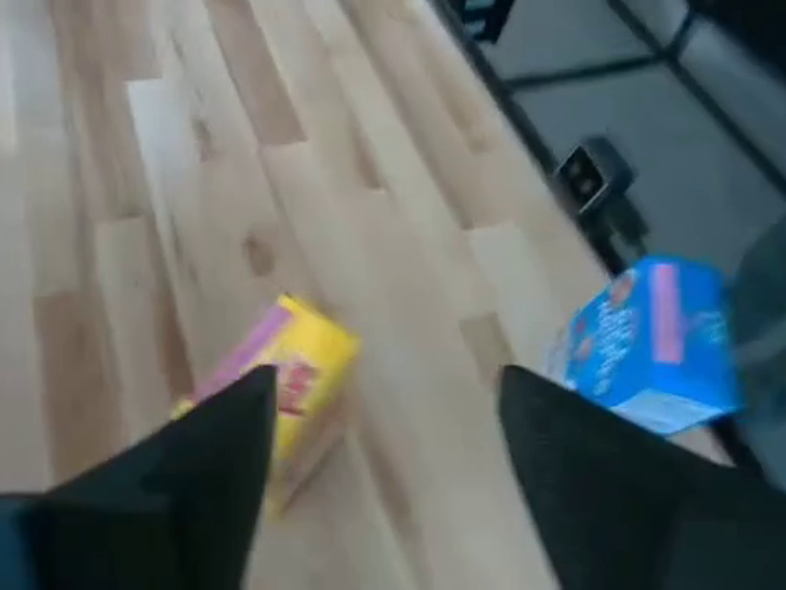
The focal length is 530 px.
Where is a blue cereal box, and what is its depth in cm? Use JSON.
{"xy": [641, 354], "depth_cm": 24.8}
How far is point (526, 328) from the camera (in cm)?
38.4
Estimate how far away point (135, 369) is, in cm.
33.8
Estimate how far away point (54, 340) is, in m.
0.34
